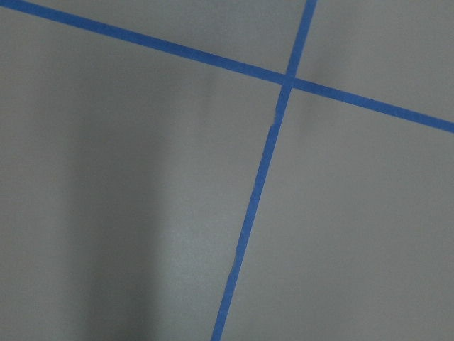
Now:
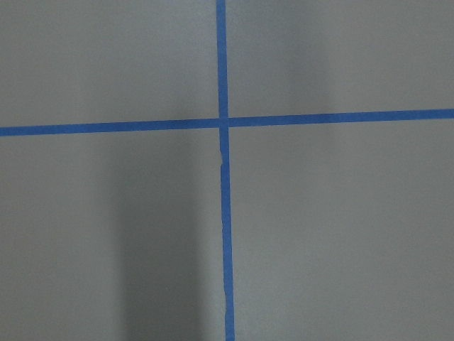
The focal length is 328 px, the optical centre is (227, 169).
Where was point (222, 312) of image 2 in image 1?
[227, 270]
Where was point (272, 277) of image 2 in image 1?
[285, 249]
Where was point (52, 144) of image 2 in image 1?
[93, 43]
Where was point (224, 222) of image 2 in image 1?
[256, 184]
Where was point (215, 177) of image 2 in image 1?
[261, 135]
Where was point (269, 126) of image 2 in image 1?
[332, 99]
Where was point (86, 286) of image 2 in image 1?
[93, 209]
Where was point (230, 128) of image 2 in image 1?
[292, 89]
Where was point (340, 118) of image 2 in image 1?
[402, 115]
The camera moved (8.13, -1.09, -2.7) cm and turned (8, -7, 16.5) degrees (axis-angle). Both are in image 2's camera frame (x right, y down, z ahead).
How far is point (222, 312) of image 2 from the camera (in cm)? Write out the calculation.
Match in image 1: (227, 270)
Lens distortion: small
Corrected for the turn = (227, 270) rotated by (-8, 7, -16.5) degrees = (306, 313)
Parallax in x = 306 - 222 = 84 px
Pixels from centre = 306 - 227 = 79 px
Depth = (focal length * move right - pixels from centre * move ahead) / parallax = (328 * 8.13 - 79 * (-2.7)) / 84 = (2666.64 - (-213.3)) / 84 = 2879.94 / 84 = 34.3 cm
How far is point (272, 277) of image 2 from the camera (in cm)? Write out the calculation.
Match in image 1: (285, 249)
Lens distortion: small
Corrected for the turn = (285, 249) rotated by (-8, 7, -16.5) degrees = (360, 275)
Parallax in x = 360 - 272 = 88 px
Pixels from centre = 360 - 227 = 133 px
Depth = (focal length * move right - pixels from centre * move ahead) / parallax = (328 * 8.13 - 133 * (-2.7)) / 88 = (2666.64 - (-359.1)) / 88 = 3025.74 / 88 = 34.4 cm
